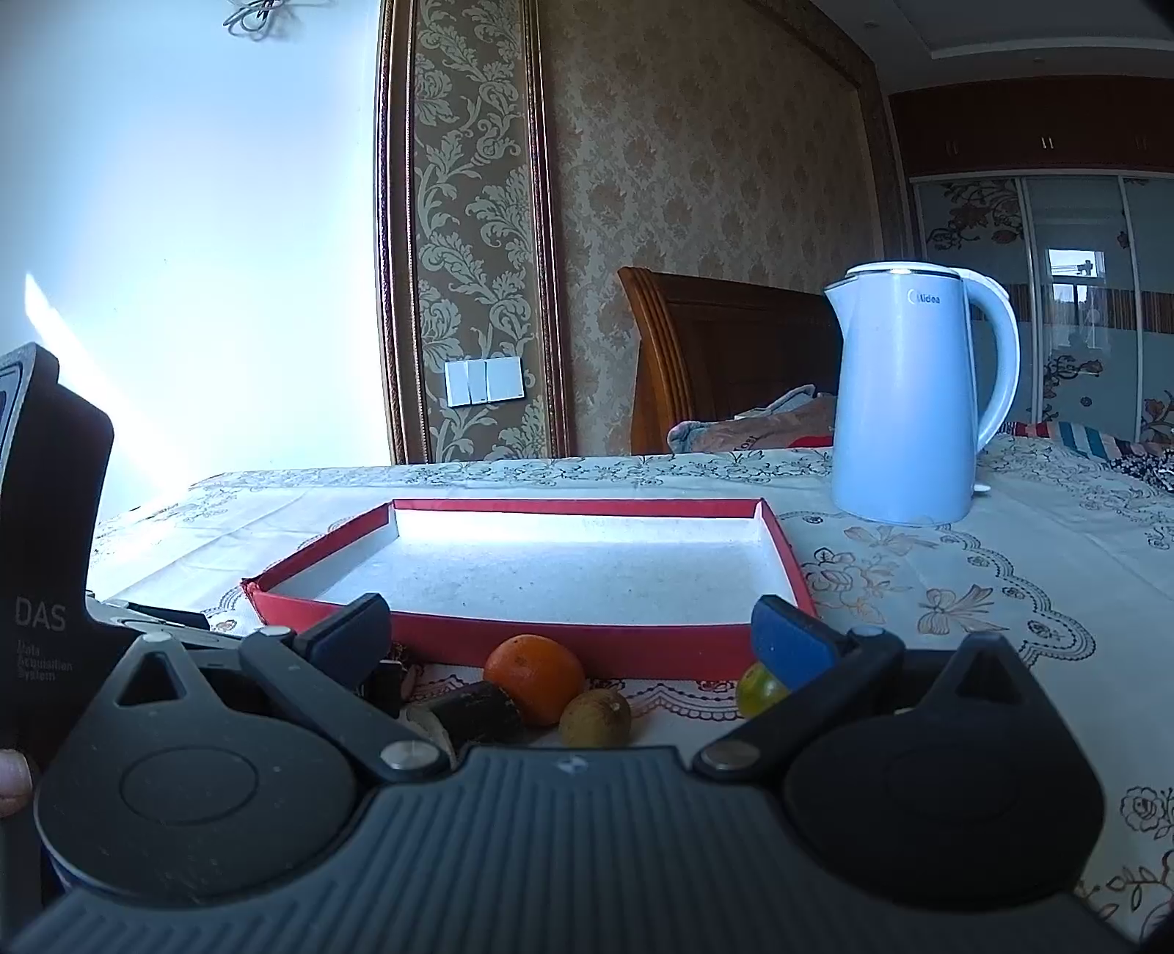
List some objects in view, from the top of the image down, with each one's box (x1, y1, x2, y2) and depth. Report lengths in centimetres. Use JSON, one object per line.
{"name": "light blue electric kettle", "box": [825, 262, 1020, 525], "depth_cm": 41.0}
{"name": "wooden bed headboard", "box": [619, 267, 842, 454], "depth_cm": 142.7}
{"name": "white light switch", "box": [485, 357, 525, 403], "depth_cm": 113.1}
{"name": "white light switch", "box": [467, 360, 489, 404], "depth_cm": 109.3}
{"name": "white light switch", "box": [445, 361, 471, 407], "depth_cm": 106.4}
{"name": "red and white box", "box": [244, 498, 814, 682], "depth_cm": 34.5}
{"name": "orange fruit", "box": [483, 634, 586, 727], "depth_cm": 21.1}
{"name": "green fruit", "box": [735, 662, 790, 718], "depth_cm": 20.4}
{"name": "black cylindrical object", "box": [401, 681, 525, 764], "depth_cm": 19.4}
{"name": "brown kiwi fruit", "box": [559, 689, 632, 748], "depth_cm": 19.6}

